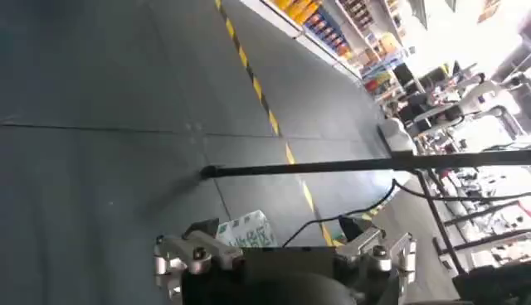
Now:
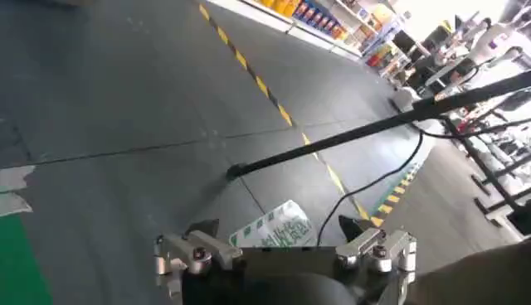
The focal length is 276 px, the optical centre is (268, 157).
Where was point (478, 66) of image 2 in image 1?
[464, 115]
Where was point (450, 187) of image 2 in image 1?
[414, 223]
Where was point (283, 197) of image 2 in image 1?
[252, 207]
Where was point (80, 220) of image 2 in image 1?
[32, 195]
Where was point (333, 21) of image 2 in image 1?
[341, 39]
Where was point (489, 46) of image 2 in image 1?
[478, 100]
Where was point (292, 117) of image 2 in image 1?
[280, 126]
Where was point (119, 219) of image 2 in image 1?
[76, 201]
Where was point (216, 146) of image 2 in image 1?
[196, 141]
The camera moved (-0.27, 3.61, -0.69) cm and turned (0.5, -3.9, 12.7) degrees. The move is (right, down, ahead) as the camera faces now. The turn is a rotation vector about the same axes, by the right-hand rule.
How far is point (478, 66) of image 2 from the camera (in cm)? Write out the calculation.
Match in image 1: (464, 115)
Lens distortion: small
Corrected for the turn = (464, 115) rotated by (-0.5, 3.9, -12.7) degrees = (478, 69)
Shift in y = 69 - 66 = 3 px, too small to triangulate
Depth by eye ~ 285.9 cm
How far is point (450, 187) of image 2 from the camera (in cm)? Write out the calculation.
Match in image 1: (414, 223)
Lens distortion: small
Corrected for the turn = (414, 223) rotated by (-0.5, 3.9, -12.7) degrees = (451, 191)
Shift in y = 191 - 187 = 4 px, too small to triangulate
Depth by eye ~ 255.6 cm
